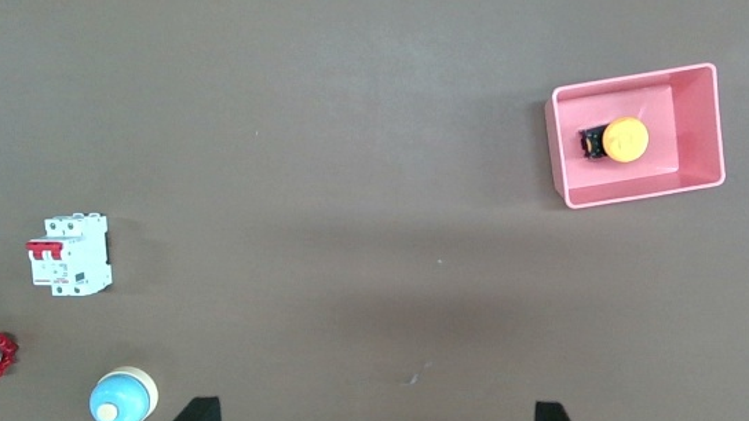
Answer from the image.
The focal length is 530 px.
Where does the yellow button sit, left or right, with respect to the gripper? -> Horizontally, the yellow button is offset from the gripper to the right.
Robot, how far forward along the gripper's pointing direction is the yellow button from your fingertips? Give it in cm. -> Looking down the gripper's axis, the fingertips are behind the yellow button by 30.8 cm.
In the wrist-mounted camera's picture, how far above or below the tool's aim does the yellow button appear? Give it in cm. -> In the end effector frame, the vertical misalignment between the approach axis and the yellow button is 9.7 cm up.
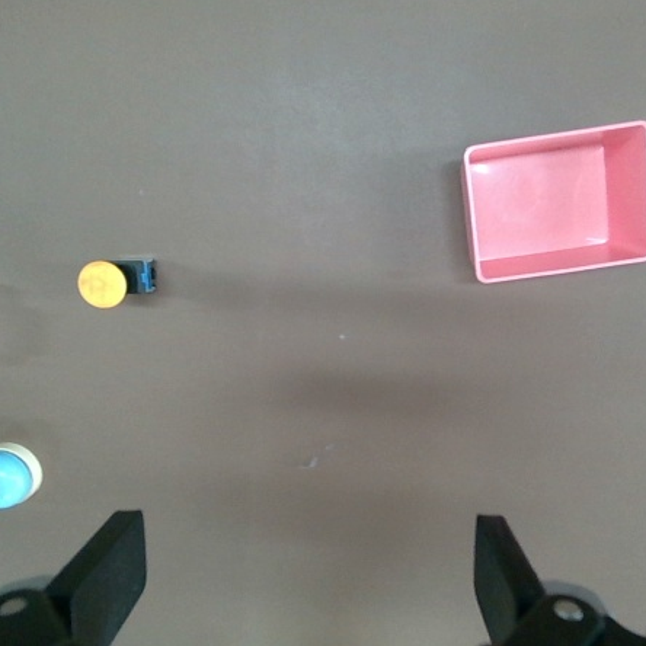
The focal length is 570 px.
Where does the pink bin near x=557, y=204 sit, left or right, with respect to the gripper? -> Horizontally, the pink bin is offset from the gripper to the right.
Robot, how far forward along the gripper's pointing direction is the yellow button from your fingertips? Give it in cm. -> Looking down the gripper's axis, the fingertips are behind the yellow button by 30.5 cm.
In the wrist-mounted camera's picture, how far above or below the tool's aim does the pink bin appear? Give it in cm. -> In the end effector frame, the vertical misalignment between the approach axis and the pink bin is 12.7 cm up.
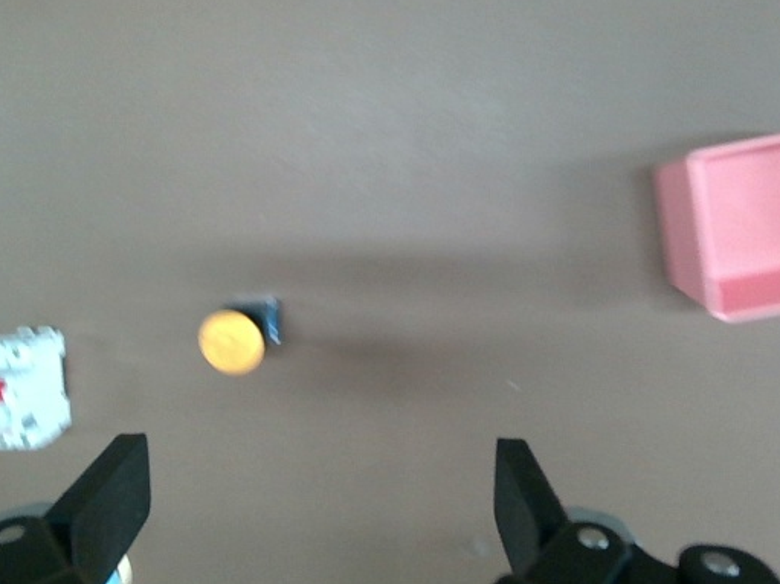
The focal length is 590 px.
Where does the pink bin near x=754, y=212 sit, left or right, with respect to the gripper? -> Horizontally, the pink bin is offset from the gripper to the right.
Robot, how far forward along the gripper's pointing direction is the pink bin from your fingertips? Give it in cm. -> Looking down the gripper's axis, the fingertips are behind the pink bin by 27.3 cm.
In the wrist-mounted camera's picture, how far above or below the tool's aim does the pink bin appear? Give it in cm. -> In the end effector frame, the vertical misalignment between the approach axis and the pink bin is 4.7 cm up.
